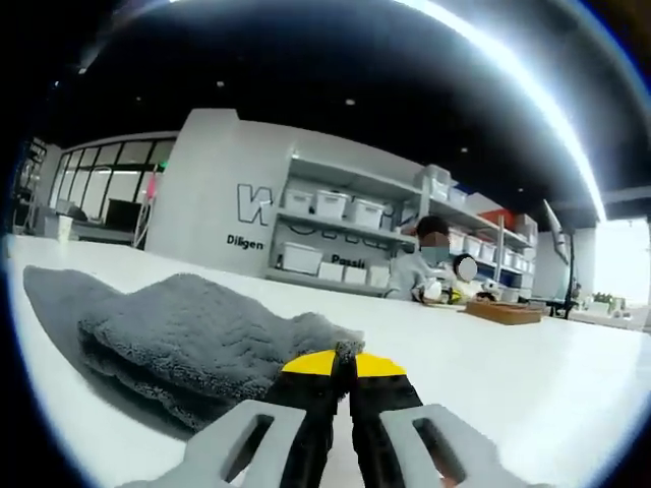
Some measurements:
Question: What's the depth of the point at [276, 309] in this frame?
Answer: roughly 419 mm

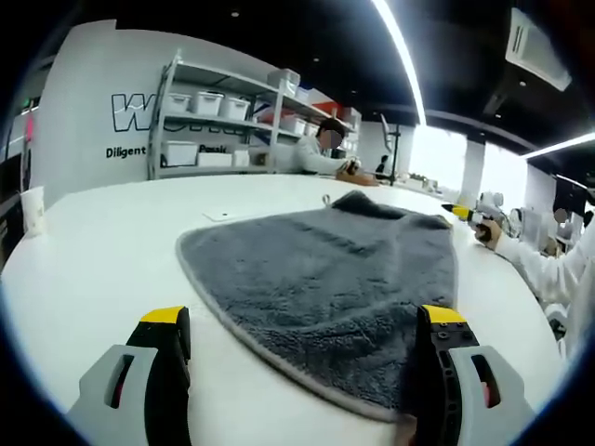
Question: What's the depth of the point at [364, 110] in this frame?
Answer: roughly 4786 mm

